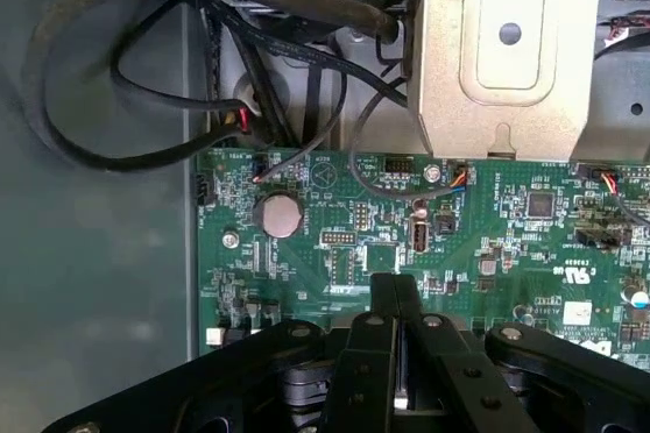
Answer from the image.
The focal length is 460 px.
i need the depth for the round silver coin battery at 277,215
It's about 21.2 cm away.
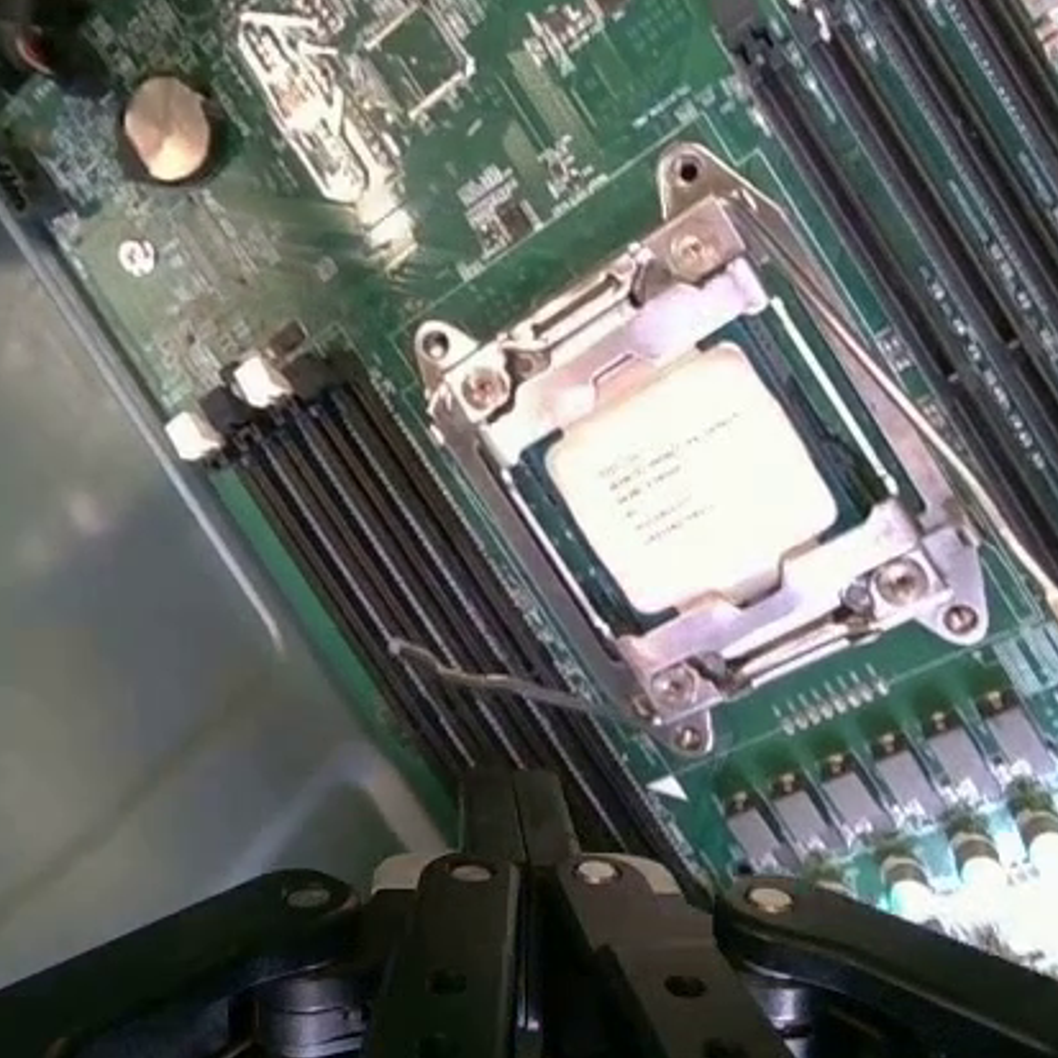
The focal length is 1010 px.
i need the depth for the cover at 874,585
It's about 17.9 cm away.
